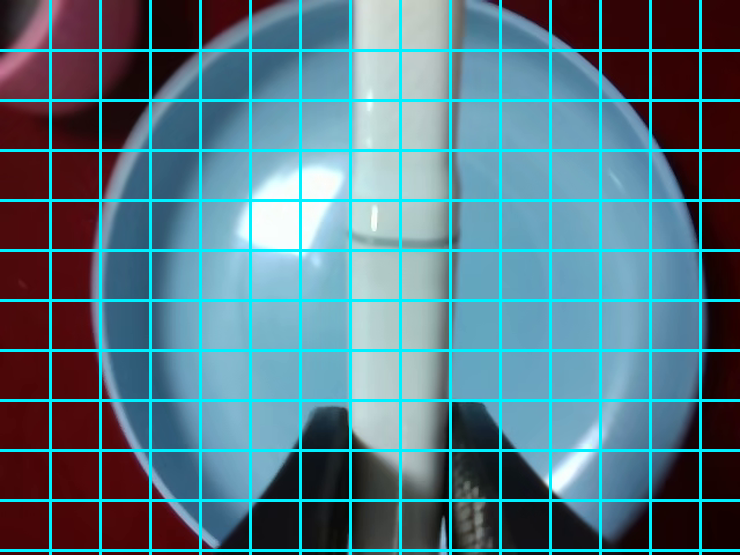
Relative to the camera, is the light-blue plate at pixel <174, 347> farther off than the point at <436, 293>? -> Yes.
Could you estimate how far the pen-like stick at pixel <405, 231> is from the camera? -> Close to 0.094 m.
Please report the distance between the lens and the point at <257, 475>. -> 0.269 m or so.
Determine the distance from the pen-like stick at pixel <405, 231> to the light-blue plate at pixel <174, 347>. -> roughly 0.203 m
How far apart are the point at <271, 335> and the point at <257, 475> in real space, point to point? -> I'd say 0.053 m.
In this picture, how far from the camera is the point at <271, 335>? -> Its depth is about 0.274 m.
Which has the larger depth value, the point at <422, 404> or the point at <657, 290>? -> The point at <657, 290> is the more distant one.
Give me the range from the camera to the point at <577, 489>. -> Somewhere near 0.241 m.
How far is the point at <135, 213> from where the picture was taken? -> That's 0.264 m.
